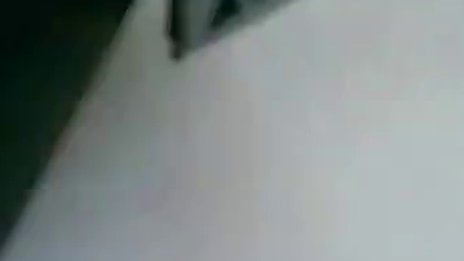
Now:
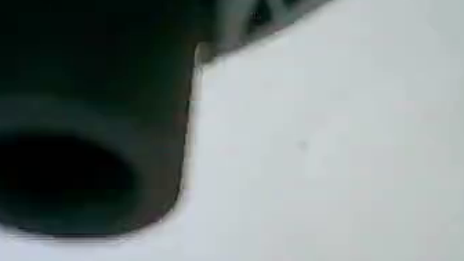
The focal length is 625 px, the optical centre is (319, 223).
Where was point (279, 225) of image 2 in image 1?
out of view
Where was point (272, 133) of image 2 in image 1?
out of view
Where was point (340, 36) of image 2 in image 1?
out of view
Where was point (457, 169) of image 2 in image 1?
out of view
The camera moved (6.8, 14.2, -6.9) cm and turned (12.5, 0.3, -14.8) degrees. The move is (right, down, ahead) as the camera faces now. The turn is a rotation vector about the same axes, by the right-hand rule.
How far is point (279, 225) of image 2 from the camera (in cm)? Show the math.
In image 1: out of view, so can't triangulate
Depth by eye ≈ 22.4 cm
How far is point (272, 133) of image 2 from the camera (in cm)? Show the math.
In image 1: out of view, so can't triangulate
Depth by eye ≈ 21.7 cm
